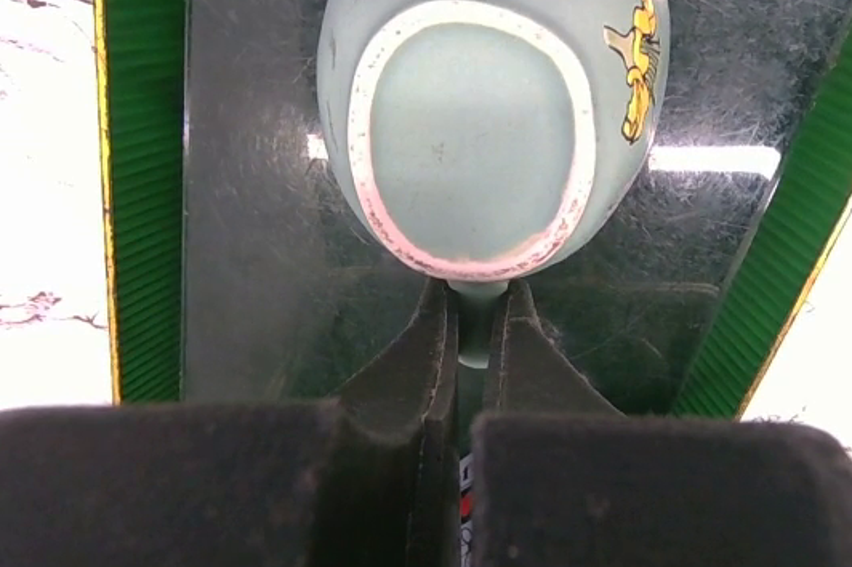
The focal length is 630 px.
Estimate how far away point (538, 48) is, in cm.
8.9
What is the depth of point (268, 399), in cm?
21.1
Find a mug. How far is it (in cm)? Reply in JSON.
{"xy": [492, 69], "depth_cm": 9.0}
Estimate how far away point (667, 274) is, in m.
0.19
